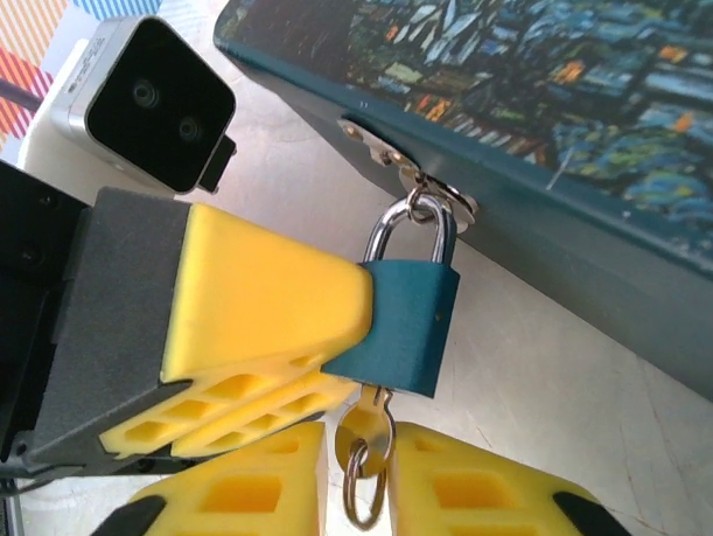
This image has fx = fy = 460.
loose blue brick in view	No.
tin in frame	Yes.
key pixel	(365, 425)
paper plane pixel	Paper plane not found.
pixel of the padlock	(406, 324)
